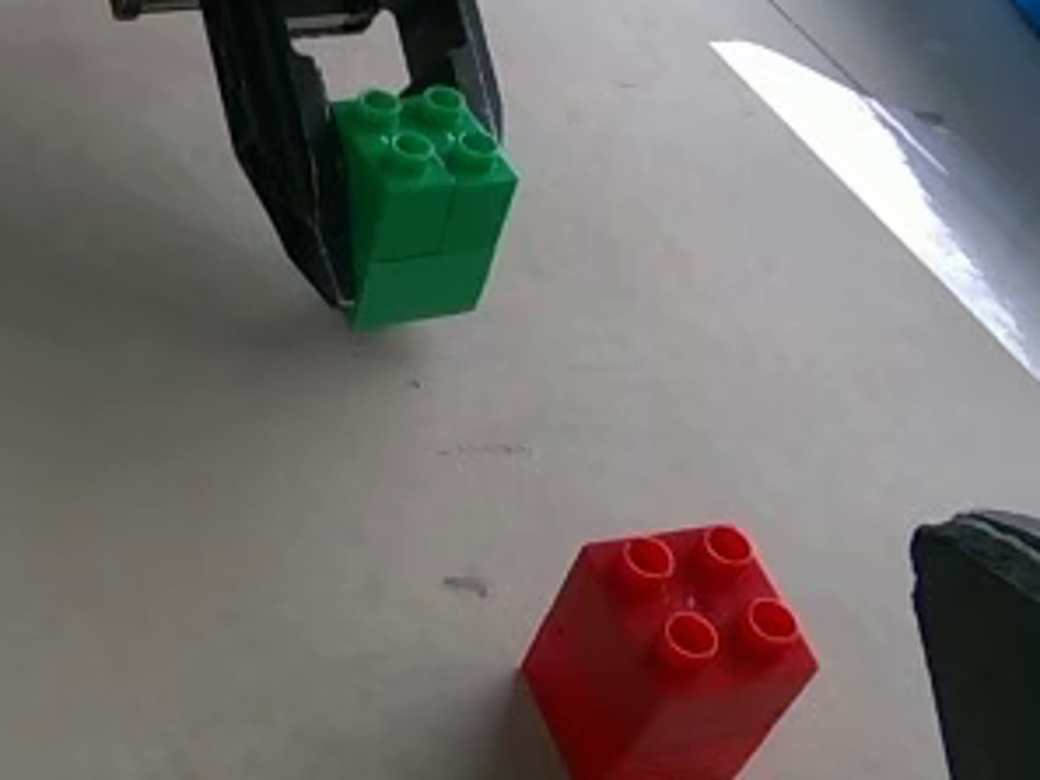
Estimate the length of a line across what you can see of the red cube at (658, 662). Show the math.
True span ≈ 4.5 cm
Opposite edges: (543, 715), (785, 605)
Apparent span = √((785 - 543)² + (715 - 605)²) = 266 px
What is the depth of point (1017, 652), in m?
0.085
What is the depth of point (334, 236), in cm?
27.5
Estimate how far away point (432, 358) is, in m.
0.294
